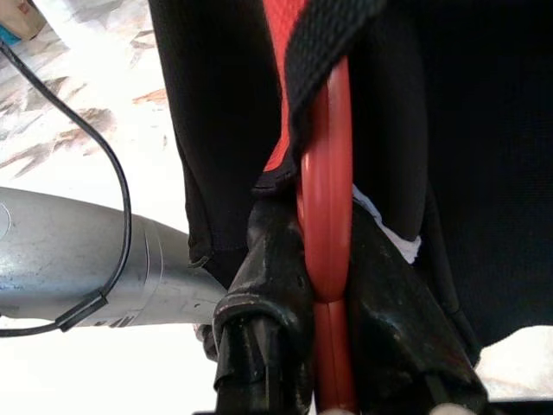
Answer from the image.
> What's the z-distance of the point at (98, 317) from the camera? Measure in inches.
10.2
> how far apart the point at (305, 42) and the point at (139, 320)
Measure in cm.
28.4
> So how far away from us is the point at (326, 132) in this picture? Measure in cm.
6.2
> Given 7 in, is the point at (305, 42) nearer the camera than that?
yes
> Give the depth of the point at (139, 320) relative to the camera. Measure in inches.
11.6
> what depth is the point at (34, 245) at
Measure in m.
0.220
